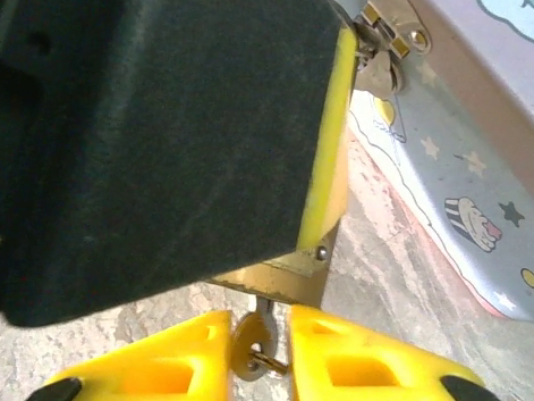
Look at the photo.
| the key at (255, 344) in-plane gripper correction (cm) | 0.1 to the left, 0.4 down |
